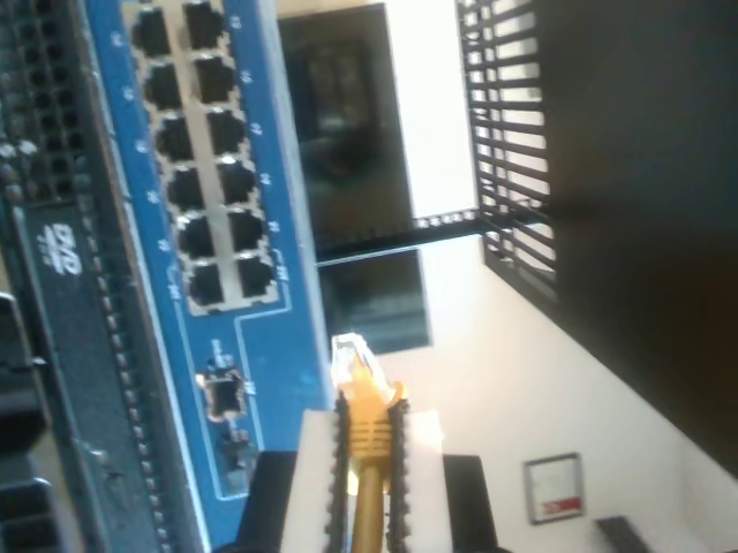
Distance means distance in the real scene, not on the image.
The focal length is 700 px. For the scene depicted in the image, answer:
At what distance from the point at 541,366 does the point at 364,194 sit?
3068 mm

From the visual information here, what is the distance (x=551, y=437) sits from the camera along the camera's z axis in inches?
179.49

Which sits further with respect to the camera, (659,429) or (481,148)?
(659,429)

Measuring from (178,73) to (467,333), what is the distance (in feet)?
13.457

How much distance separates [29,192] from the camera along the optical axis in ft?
0.599

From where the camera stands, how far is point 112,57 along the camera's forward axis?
0.187 meters

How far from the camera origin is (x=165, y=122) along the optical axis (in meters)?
0.193

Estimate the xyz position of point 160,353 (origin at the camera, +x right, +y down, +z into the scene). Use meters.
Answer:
(-0.063, 0.023, 0.203)

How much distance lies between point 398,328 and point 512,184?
2892 millimetres

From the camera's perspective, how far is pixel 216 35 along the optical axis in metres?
0.190

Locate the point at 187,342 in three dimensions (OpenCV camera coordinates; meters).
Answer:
(-0.056, 0.020, 0.208)

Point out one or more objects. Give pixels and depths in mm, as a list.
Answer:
- blue network switch (271, 311): 210 mm

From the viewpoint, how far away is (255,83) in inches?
7.64

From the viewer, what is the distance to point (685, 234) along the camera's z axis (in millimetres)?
296

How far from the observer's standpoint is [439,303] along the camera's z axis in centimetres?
403.2

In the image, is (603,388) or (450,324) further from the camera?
(603,388)

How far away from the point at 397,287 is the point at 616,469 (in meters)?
2.454

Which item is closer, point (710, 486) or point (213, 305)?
point (213, 305)
